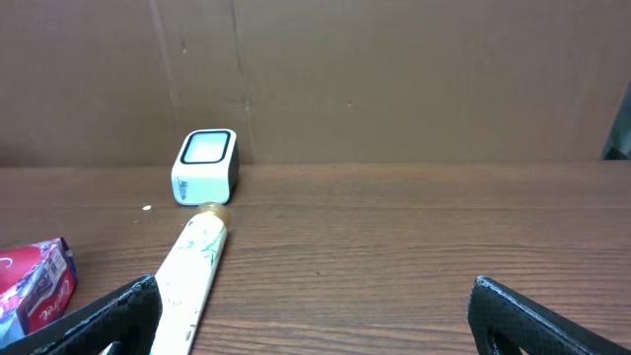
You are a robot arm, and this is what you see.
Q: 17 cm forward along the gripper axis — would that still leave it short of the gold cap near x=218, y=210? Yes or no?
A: yes
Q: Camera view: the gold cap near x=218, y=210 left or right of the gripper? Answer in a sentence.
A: The gold cap near x=218, y=210 is positioned to the gripper's left.
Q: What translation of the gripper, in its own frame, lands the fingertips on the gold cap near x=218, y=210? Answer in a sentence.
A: Measured from the fingertips in the gripper's frame, the gold cap near x=218, y=210 lies 12.6 cm left, 14.6 cm down and 29.2 cm forward.
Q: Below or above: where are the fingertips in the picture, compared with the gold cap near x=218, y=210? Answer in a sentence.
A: In the picture, the fingertips are below the gold cap near x=218, y=210.
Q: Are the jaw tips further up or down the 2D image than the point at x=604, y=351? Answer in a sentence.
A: In the 2D image, the jaw tips appear further up.
